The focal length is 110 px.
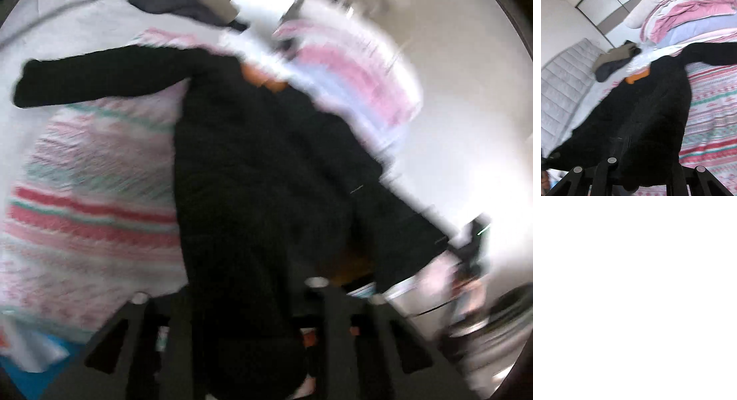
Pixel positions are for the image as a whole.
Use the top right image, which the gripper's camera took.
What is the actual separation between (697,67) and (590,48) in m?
1.697

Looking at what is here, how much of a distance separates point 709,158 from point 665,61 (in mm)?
505

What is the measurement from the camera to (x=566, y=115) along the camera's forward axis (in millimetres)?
938

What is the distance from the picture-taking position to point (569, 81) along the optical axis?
1.103 m

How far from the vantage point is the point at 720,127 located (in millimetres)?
246

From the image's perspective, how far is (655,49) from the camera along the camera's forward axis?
85.8cm

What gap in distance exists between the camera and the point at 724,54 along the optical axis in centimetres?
35.9

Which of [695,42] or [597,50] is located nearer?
[695,42]

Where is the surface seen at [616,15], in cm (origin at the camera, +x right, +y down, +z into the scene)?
(-47.3, -176.7, 191.0)

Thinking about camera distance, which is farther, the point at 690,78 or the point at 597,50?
the point at 597,50

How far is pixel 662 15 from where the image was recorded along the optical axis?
595mm

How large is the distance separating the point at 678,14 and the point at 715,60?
40.4 centimetres

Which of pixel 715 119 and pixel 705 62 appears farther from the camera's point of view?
pixel 705 62

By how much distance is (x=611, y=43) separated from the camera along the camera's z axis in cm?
237.4

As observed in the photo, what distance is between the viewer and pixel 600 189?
4.8 centimetres

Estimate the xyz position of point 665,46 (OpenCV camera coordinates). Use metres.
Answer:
(0.193, -0.371, 0.749)

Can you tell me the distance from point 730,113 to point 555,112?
1234 millimetres
